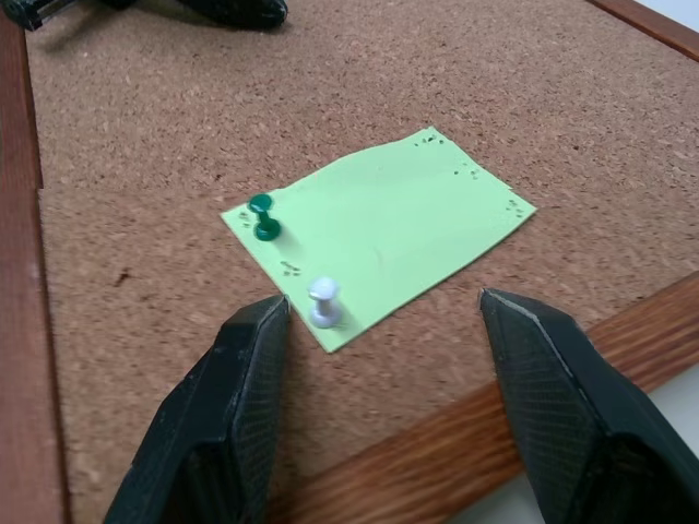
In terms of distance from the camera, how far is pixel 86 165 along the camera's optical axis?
0.138m

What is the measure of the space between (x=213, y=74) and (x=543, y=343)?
154 mm

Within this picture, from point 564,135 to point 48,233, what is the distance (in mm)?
171

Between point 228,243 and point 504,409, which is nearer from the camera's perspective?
point 504,409

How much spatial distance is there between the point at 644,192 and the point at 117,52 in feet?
0.678

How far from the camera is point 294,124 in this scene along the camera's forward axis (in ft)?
0.497

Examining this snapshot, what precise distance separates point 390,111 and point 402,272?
72 millimetres

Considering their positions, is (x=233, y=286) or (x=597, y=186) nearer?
(x=233, y=286)

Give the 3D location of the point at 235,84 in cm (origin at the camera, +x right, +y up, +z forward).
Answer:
(-4.2, 6.9, 16.5)

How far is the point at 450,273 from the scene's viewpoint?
0.116 m

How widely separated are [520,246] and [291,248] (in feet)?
0.214

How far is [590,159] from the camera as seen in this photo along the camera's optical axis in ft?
0.479

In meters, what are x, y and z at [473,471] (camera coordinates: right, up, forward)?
(0.026, -0.042, 0.086)

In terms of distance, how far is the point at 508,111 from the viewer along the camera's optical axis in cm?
16.1

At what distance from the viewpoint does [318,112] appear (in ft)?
0.511

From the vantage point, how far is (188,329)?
0.344 ft

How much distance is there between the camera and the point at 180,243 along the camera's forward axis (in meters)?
0.119

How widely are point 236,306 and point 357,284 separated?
3.2cm

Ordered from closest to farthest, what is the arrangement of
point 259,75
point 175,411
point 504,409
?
1. point 175,411
2. point 504,409
3. point 259,75

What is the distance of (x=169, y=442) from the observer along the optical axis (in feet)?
0.205

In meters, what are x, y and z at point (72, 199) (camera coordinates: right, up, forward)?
(-0.082, 0.019, 0.129)

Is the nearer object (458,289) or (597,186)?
(458,289)

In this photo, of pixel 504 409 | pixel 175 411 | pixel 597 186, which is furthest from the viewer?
pixel 597 186
